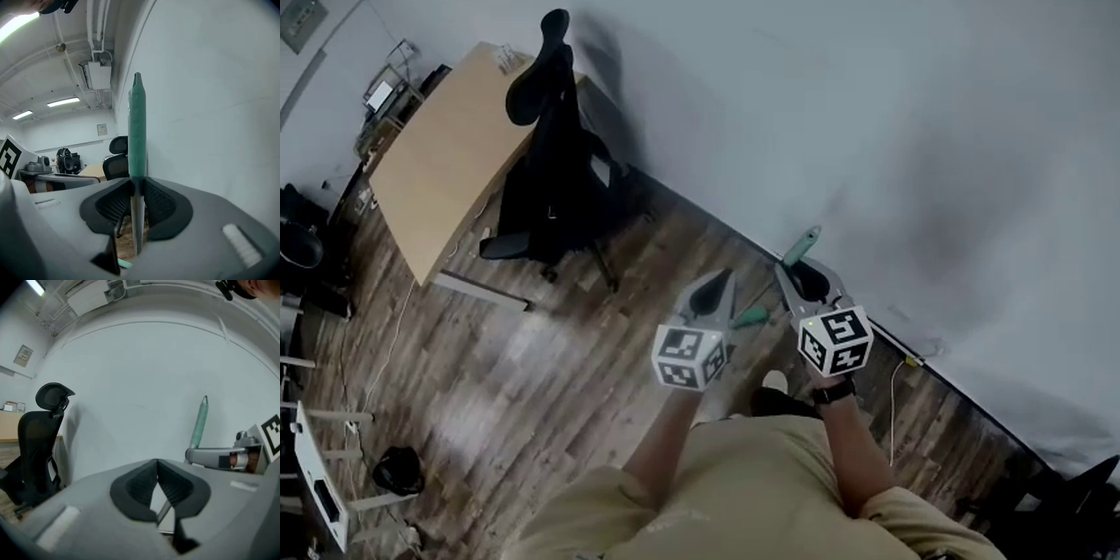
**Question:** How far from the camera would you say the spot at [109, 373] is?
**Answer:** It's roughly 596 mm from the lens.

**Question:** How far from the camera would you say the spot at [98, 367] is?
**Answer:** It's roughly 634 mm from the lens.

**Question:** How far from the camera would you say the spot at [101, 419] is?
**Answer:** It's roughly 577 mm from the lens.

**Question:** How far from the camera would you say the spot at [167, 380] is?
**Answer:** It's roughly 475 mm from the lens.

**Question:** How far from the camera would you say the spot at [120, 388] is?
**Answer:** It's roughly 556 mm from the lens.

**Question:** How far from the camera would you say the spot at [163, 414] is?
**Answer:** It's roughly 469 mm from the lens.

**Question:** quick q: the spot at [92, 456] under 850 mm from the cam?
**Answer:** yes

